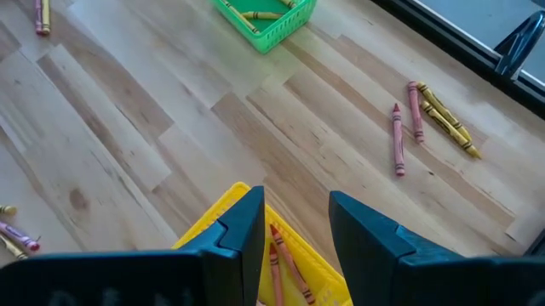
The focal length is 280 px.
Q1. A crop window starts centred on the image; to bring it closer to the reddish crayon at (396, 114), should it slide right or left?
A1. right

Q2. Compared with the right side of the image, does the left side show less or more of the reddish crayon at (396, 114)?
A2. less

